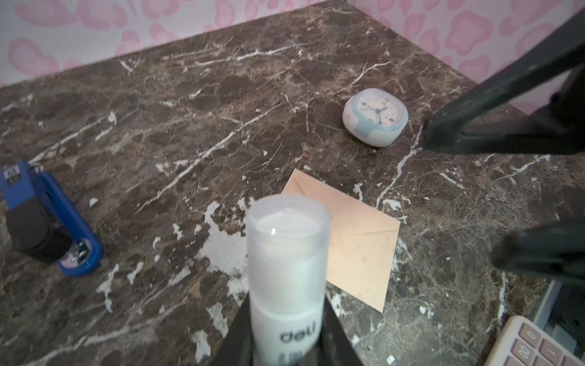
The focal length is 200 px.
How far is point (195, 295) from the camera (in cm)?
21.9
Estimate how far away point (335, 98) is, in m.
0.396
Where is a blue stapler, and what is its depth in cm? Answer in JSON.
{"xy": [51, 234], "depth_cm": 18.4}
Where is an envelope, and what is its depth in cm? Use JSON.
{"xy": [364, 230], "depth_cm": 26.5}
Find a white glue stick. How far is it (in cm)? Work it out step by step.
Pixel: (285, 333)
Opposite edges: (249, 280), (325, 280)
Apparent span = 325 - 249 = 76 px
True span ≈ 2.3 cm
Depth = focal length · true span / apparent span = 200 · 2.3 / 76 = 6.1 cm
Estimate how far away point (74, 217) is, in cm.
23.8
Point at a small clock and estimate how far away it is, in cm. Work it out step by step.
Pixel: (374, 116)
Opposite edges: (351, 98), (398, 134)
Apparent span = √((398 - 351)² + (134 - 98)²) = 59 px
True span ≈ 9.5 cm
Depth = focal length · true span / apparent span = 200 · 9.5 / 59 = 32.2 cm
